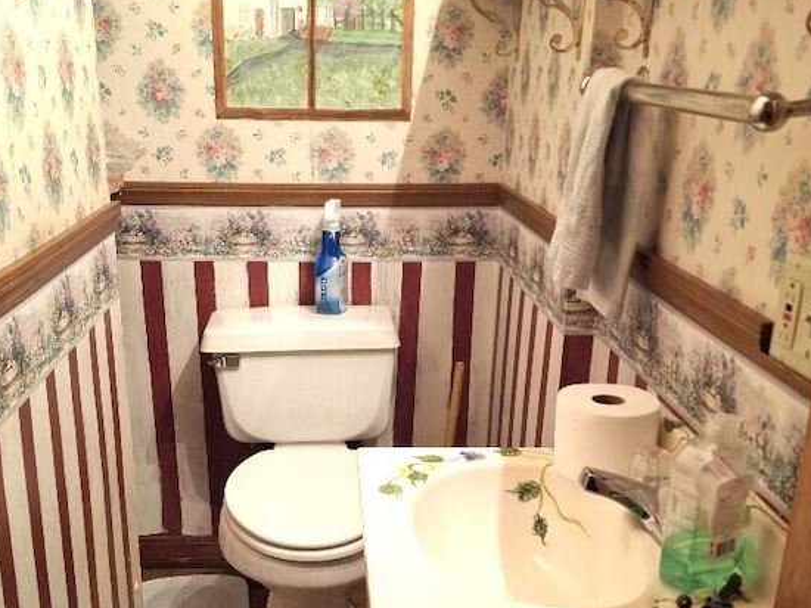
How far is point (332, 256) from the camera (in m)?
2.34
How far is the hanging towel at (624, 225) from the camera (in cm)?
134.9
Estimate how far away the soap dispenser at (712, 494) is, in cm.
101.7
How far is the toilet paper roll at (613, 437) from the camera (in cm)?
122.3
